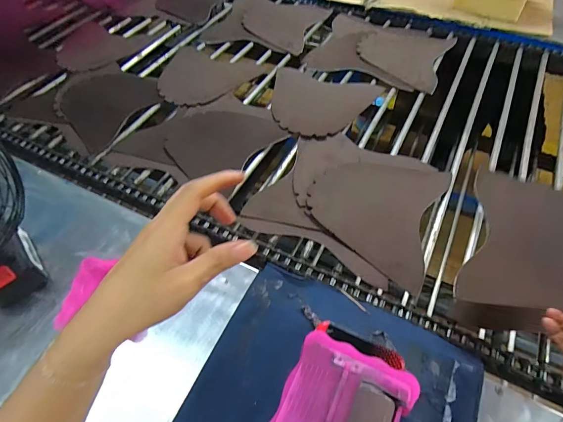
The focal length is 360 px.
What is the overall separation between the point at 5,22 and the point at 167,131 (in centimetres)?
76.3

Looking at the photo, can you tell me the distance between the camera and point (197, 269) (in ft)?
0.824

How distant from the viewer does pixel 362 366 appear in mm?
321

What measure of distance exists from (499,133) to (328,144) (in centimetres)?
34.7

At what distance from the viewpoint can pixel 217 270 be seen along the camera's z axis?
260 mm

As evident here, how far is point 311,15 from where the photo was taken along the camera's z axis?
3.347ft

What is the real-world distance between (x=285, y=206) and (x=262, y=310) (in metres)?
0.195

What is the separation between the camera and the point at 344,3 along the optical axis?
3.416 feet

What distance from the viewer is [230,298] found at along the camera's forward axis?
1.655ft

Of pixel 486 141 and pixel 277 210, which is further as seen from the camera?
pixel 486 141

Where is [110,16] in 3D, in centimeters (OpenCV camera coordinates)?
(-51.4, -58.3, 106.9)

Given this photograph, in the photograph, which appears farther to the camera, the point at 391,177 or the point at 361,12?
the point at 361,12

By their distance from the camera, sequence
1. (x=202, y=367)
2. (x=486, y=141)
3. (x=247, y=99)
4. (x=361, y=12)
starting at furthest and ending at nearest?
(x=361, y=12), (x=247, y=99), (x=486, y=141), (x=202, y=367)

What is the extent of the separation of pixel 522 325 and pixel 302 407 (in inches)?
13.41

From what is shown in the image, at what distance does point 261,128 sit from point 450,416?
0.592 metres

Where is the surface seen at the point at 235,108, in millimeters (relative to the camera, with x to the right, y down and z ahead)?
(-98, -220, 768)

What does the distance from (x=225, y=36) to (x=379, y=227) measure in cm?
68.7

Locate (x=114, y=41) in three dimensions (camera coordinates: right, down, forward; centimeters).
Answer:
(-44.6, -45.3, 95.1)

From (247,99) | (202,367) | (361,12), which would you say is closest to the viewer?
(202,367)

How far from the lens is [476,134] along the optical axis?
71.3 cm

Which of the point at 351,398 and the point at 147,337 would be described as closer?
the point at 351,398

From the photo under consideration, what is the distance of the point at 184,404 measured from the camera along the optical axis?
16.60 inches

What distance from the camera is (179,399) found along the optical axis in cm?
42.5
